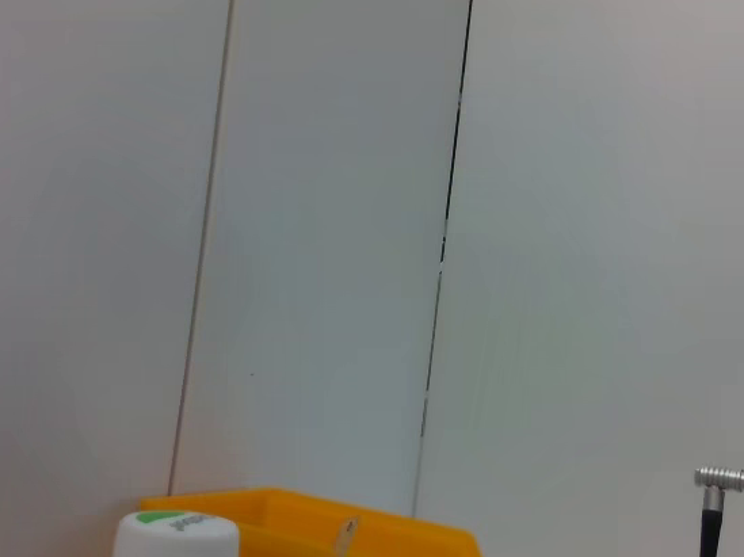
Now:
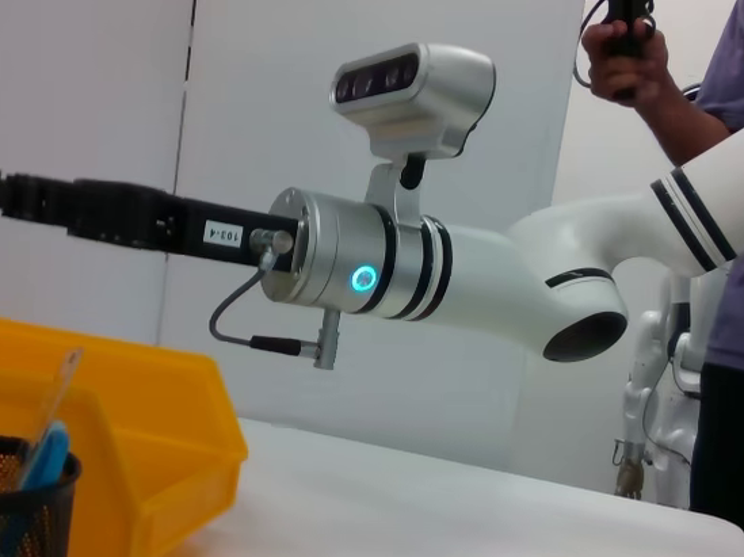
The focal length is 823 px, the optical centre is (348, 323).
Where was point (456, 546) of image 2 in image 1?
out of view
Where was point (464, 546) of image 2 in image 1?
out of view
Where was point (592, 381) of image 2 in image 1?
out of view
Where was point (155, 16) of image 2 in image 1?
[415, 215]
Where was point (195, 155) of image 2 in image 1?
[449, 334]
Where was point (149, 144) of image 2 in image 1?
[408, 326]
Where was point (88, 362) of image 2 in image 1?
[355, 532]
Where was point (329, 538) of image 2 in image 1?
out of view
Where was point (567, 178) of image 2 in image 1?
out of view
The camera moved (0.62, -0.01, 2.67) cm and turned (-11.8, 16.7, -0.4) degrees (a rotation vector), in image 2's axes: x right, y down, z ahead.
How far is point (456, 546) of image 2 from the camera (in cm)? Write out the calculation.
In image 1: out of view, so can't triangulate
Depth by eye: about 60.9 cm
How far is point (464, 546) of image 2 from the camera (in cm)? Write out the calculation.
In image 1: out of view, so can't triangulate
Depth by eye: about 61.1 cm
